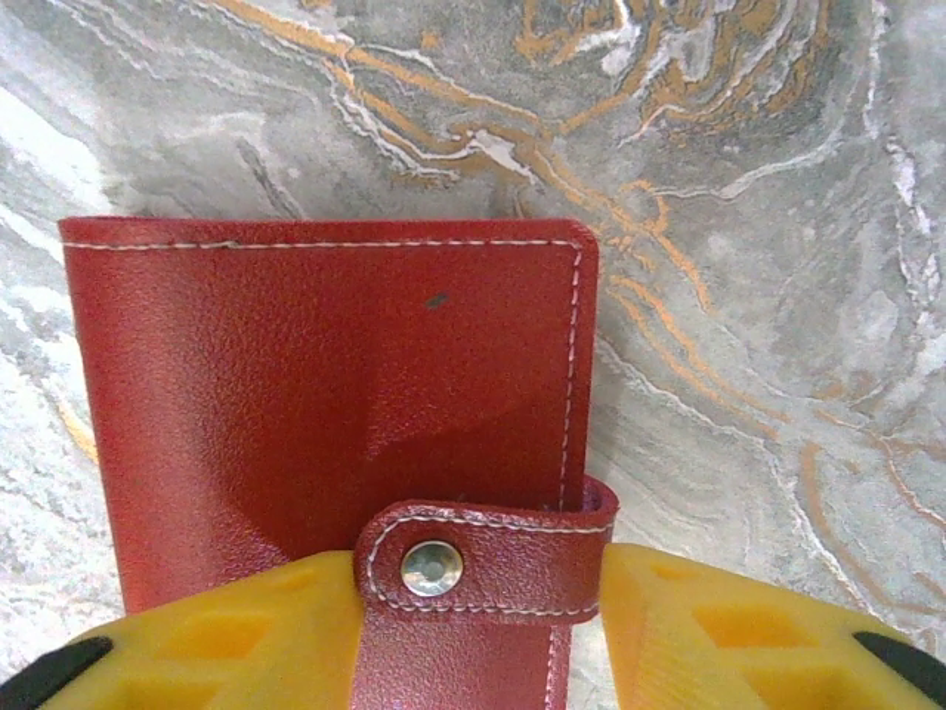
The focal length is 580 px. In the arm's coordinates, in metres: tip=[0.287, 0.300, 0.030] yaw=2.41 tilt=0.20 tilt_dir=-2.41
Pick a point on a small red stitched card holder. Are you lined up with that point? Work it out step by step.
Small red stitched card holder: pixel (297, 377)
Going straight down, the gripper lands at: (481, 574)
Error right in the image ≈ -0.027 m
Error up in the image ≈ 0.033 m
Image right, in the arm's axes = (cos(yaw), sin(yaw)) = (cos(2.41), sin(2.41)) = (-0.744, 0.668)
Image up, in the arm's axes = (-sin(yaw), cos(yaw)) = (-0.668, -0.744)
Move = error right × image right + error up × image up = -0.027 × (-0.744, 0.668) + 0.033 × (-0.668, -0.744) = (-0.002, -0.043) m
Goal = tip + move = (0.287, 0.300) + (-0.002, -0.043) = (0.285, 0.257) m
Distance to move = √((-0.002)² + (-0.043)²) = 0.043 m
Lined up (within 0.02 m)? 0.043 ≥ 0.02, so no
